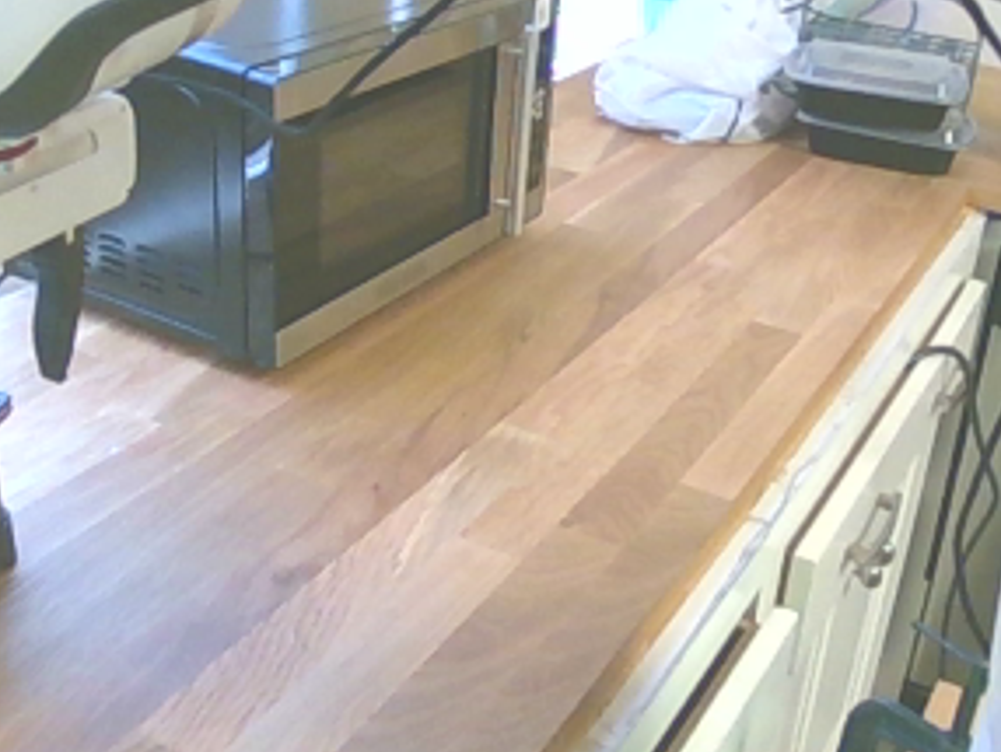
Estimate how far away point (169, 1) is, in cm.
50.2
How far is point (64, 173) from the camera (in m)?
0.73
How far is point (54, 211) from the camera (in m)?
0.74
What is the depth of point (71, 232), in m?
0.77
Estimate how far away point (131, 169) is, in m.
0.78
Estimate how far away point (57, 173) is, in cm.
73.1
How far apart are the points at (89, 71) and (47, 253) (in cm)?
26.0
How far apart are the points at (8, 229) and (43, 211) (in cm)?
2.4
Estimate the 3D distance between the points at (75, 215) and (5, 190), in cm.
5.6
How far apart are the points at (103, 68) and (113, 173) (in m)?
0.24
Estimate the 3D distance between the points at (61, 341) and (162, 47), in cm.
26.4
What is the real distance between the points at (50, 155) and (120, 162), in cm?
5.2
